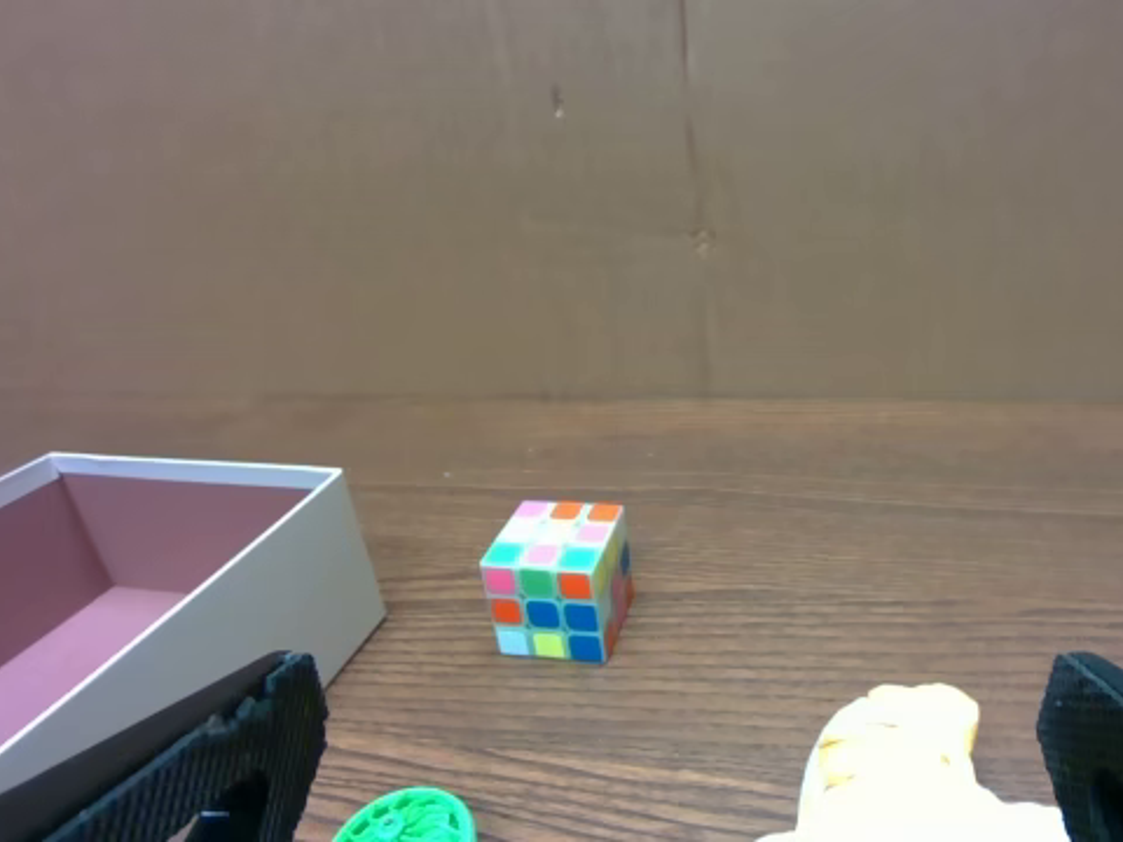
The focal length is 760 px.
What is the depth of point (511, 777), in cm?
30.9
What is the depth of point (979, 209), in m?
0.537
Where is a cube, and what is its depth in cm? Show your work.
Position in the image: (555, 562)
Edges: (556, 504), (556, 658)
Apparent size = 658 - 504 = 154 px
Real size ≈ 7.5 cm
Depth = focal length · real size / apparent size = 760 · 7.5 / 154 = 37.0 cm
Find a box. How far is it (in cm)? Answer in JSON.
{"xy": [129, 571], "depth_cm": 44.3}
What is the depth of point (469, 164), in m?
0.592
